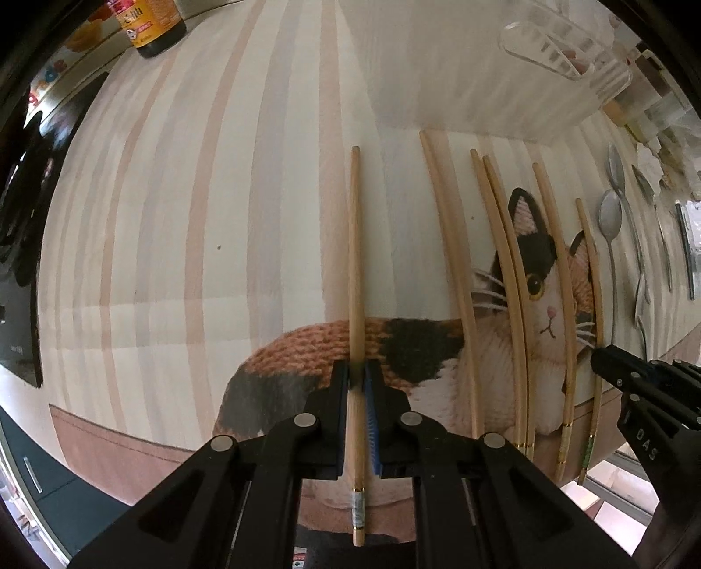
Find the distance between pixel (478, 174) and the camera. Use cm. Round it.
Around 13 cm.

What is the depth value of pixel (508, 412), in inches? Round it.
Somewhere near 5 in.

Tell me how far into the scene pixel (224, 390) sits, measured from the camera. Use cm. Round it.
Somewhere near 12 cm.

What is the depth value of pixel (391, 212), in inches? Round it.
The depth is 5 in.

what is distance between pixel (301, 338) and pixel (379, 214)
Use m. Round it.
~0.07 m

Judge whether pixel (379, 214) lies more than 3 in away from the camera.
yep

